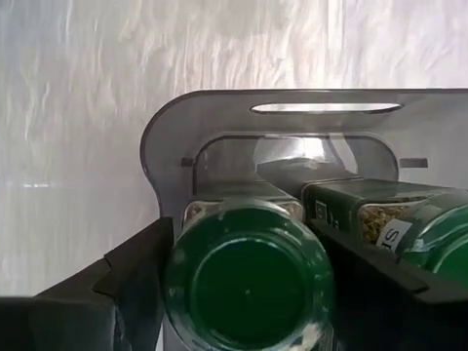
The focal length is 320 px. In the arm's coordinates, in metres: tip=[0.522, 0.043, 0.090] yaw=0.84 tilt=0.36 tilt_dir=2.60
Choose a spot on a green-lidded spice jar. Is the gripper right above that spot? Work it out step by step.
Green-lidded spice jar: pixel (248, 288)
Where the gripper would land: (239, 230)
Gap right in the image ≈ 0.002 m
Gap up in the image ≈ -0.009 m
Image right, in the arm's axes = (cos(yaw), sin(yaw)) = (cos(0.84), sin(0.84)) = (0.667, 0.745)
Image up, in the arm's axes = (-sin(yaw), cos(yaw)) = (-0.745, 0.667)
Move = gap right · image right + gap up · image up = 0.002 · (0.667, 0.745) + (-0.009) · (-0.745, 0.667) = (0.008, -0.005) m
Goal = tip + move = (0.522, 0.043) + (0.008, -0.005) = (0.530, 0.038) m
Length of the move = √(0.008² + (-0.005)²) = 0.009 m
Lined up (within 0.02 m)? 0.009 < 0.02, so yes
